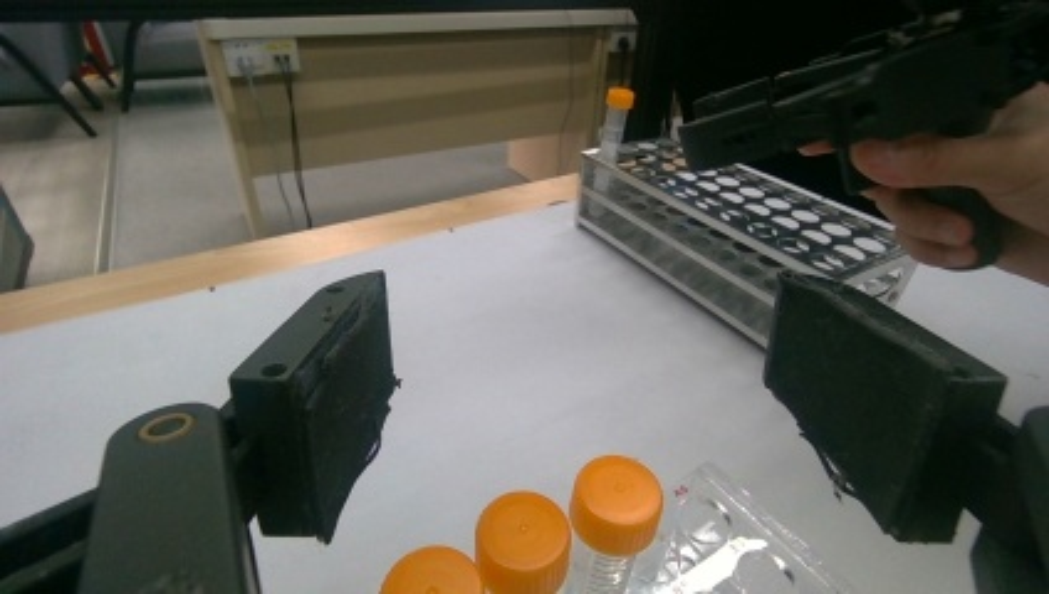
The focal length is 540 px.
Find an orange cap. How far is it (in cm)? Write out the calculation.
Position in the image: (523, 525)
Endpoints: (476, 543), (570, 543)
Size in pixels = 570 − 476 = 94 px
Actual size ≈ 2.0 cm
Distance from the camera = focal length × actual size / size in pixels = 540 × 2.0 / 94 = 11.5 cm
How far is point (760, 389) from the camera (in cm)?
33.2
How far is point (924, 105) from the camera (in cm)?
19.6
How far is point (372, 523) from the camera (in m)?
0.248
